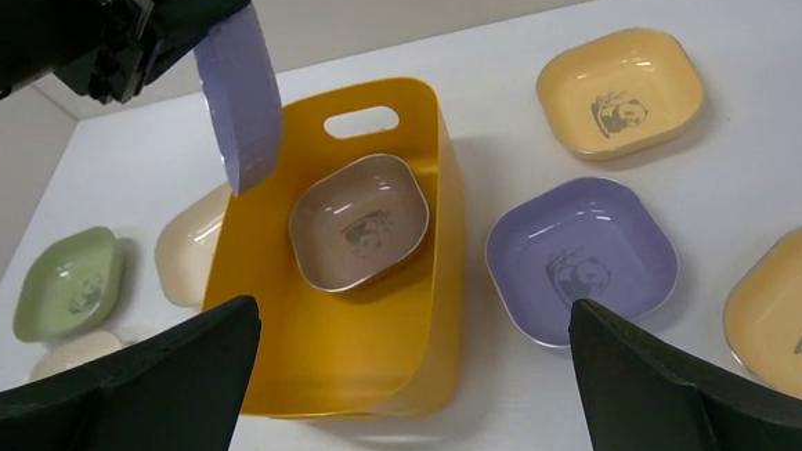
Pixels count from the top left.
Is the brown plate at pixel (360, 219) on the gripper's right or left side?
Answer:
left
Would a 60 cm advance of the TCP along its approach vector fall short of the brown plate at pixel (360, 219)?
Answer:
no
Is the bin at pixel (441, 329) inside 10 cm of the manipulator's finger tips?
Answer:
no
